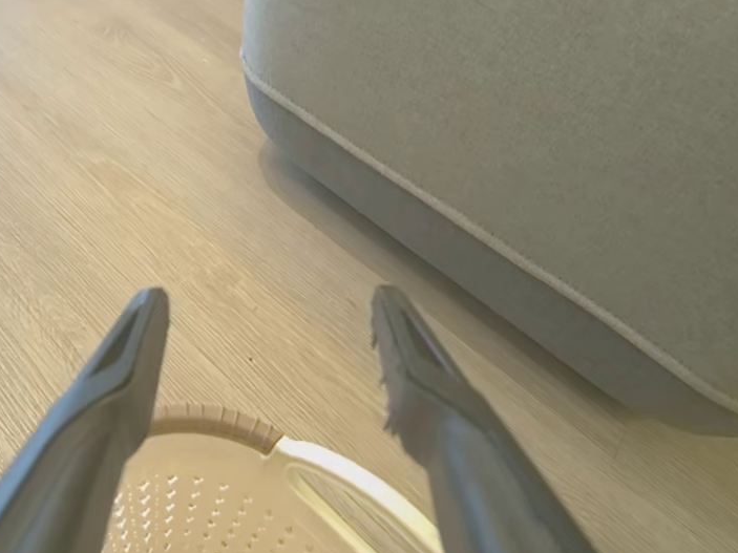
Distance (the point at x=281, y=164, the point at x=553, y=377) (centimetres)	37
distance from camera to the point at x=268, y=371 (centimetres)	43
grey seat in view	yes
